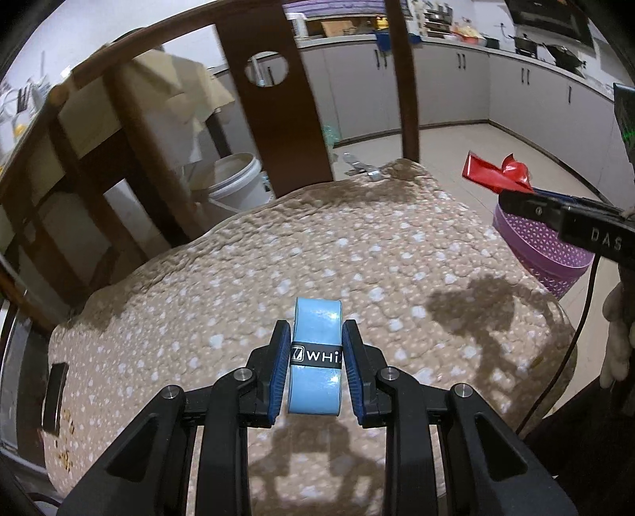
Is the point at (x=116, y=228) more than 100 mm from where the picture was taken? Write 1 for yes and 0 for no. 1
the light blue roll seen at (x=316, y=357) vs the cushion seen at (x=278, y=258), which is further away the cushion
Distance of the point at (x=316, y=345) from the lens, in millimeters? 113 mm
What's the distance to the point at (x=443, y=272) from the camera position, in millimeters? 229 mm
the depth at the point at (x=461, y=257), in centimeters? 23.6 cm
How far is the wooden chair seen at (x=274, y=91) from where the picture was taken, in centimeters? 23.9 cm
